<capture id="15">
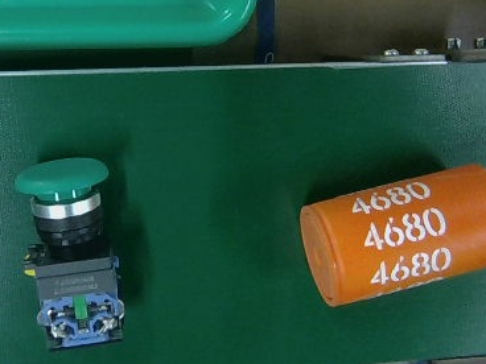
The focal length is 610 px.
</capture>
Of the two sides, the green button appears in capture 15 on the left.
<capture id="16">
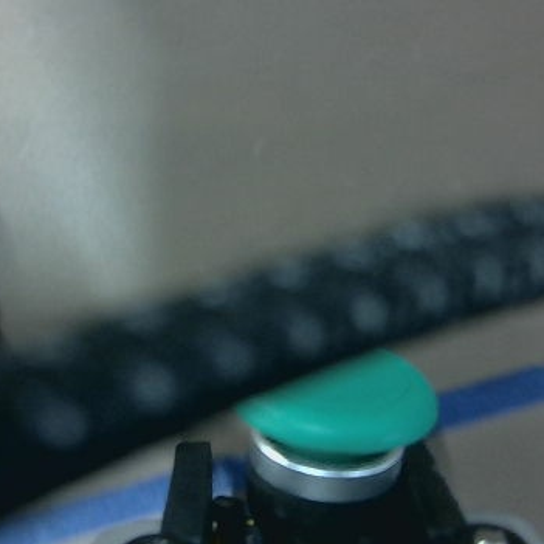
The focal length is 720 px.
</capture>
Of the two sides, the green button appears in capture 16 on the right.
